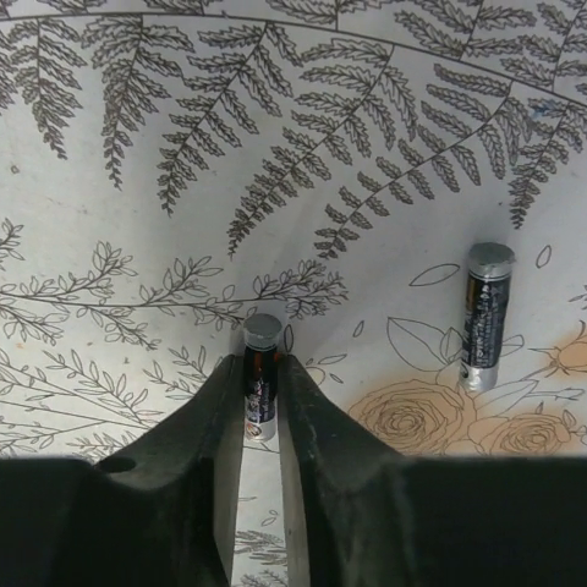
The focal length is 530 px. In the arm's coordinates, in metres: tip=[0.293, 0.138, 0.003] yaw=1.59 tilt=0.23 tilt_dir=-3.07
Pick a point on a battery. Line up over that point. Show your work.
Battery: pixel (489, 257)
Going straight down, the gripper lands at: (260, 364)
Offset right in the image ≈ 0.053 m
Offset up in the image ≈ 0.039 m
Image right, in the arm's axes = (cos(yaw), sin(yaw)) = (cos(1.59), sin(1.59)) = (-0.019, 1.000)
Image up, in the arm's axes = (-sin(yaw), cos(yaw)) = (-1.000, -0.019)
Move = offset right × image right + offset up × image up = 0.053 × (-0.019, 1.000) + 0.039 × (-1.000, -0.019) = (-0.040, 0.052) m
Target = tip + move = (0.293, 0.138) + (-0.040, 0.052) = (0.253, 0.190) m
Length of the move = √((-0.040)² + 0.052²) = 0.066 m
Already lined up (within 0.02 m)? 0.066 ≥ 0.02, so no
